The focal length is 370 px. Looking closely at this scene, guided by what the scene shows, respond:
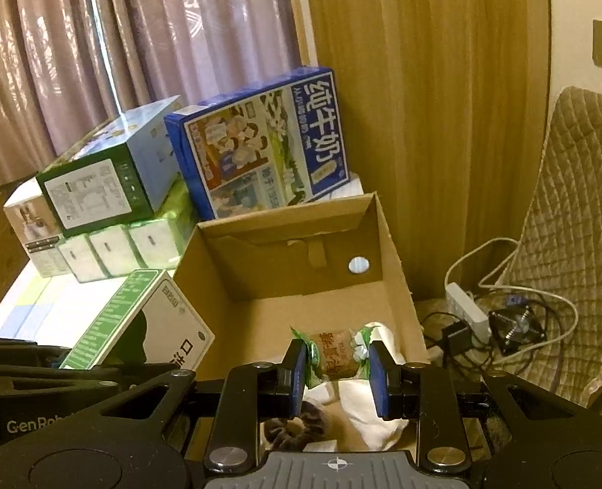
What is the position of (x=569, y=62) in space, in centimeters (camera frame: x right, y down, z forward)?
(53.1, -38.2, 54.1)

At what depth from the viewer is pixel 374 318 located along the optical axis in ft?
1.396

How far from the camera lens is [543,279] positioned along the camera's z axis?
26.26 inches

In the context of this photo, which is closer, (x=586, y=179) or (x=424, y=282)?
(x=586, y=179)

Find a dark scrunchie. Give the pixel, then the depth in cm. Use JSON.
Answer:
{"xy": [293, 428], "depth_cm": 27.9}

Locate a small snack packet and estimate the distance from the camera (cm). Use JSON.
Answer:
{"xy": [333, 354], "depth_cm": 13.9}

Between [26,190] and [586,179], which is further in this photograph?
[26,190]

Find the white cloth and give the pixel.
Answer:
(373, 413)

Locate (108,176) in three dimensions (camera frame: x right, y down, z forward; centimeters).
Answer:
(-29.2, -10.3, 50.1)

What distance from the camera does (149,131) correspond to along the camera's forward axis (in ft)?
1.791

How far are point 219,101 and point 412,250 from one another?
1.885ft

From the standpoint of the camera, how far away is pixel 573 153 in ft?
1.755

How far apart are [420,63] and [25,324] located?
0.899m

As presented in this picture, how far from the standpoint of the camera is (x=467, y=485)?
0.150ft

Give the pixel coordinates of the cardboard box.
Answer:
[402, 284]

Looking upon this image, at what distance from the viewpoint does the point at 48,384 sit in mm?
100

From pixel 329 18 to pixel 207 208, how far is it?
39.7 centimetres

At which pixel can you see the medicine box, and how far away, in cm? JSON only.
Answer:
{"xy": [140, 314], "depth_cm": 17.1}

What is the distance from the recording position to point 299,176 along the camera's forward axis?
2.084ft

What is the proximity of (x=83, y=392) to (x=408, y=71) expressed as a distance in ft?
2.321

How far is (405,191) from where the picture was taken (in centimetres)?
78.1

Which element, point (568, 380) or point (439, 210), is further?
point (439, 210)
